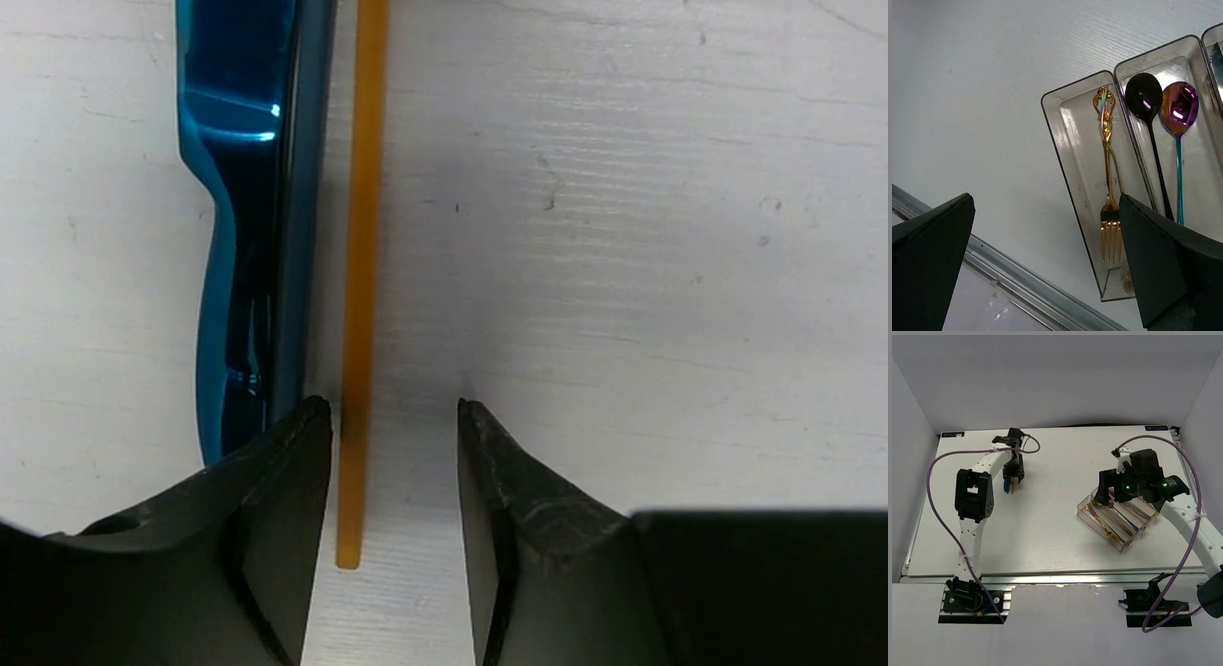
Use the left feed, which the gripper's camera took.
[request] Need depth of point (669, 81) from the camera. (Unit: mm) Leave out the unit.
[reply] 111
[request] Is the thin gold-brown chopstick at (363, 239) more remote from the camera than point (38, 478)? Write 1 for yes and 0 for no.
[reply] 0
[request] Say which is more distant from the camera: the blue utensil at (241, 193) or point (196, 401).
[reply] point (196, 401)
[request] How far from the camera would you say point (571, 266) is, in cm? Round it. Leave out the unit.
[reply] 13
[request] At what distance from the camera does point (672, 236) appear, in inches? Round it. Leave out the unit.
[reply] 5
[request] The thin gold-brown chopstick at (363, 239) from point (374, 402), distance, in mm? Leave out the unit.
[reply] 43
